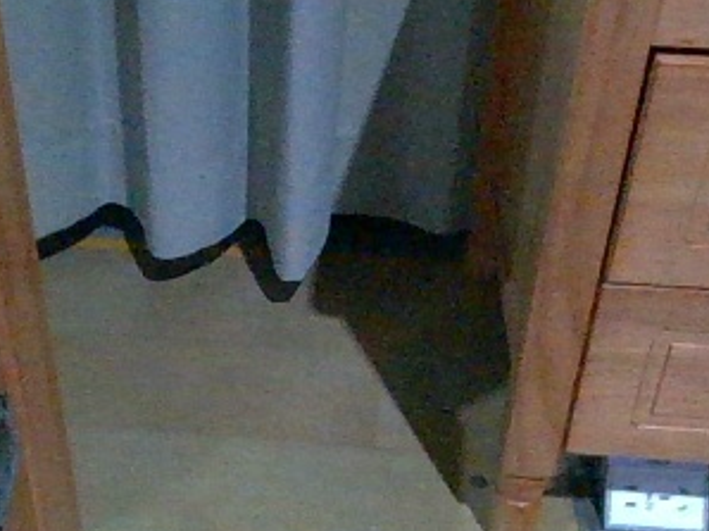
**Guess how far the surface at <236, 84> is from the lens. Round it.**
88 cm

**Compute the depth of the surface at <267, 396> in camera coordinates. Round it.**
85 cm

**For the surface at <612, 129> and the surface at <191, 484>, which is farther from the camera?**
The surface at <191, 484>

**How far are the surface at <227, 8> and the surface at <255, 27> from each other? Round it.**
4 cm

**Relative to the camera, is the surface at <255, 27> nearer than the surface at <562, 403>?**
No

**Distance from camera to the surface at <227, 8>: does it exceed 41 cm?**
Yes

